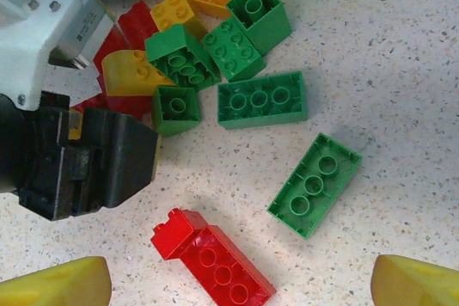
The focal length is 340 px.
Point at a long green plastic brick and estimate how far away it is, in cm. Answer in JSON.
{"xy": [272, 100], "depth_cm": 24.1}
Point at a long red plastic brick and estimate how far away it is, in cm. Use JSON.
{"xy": [238, 287], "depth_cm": 22.1}
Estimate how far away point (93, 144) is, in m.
0.20
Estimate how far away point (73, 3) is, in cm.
18.4
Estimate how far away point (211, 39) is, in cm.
27.3
